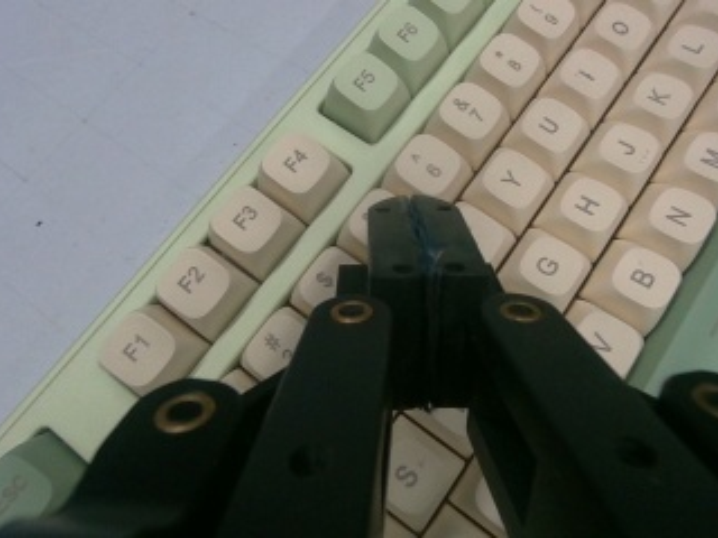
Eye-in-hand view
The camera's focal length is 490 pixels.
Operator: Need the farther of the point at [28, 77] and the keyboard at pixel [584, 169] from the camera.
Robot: The point at [28, 77]
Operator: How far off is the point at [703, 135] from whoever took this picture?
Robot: 0.118 m
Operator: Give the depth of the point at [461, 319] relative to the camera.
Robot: 0.084 m
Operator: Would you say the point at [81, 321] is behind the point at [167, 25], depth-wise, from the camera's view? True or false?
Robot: False
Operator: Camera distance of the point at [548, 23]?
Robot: 0.130 m
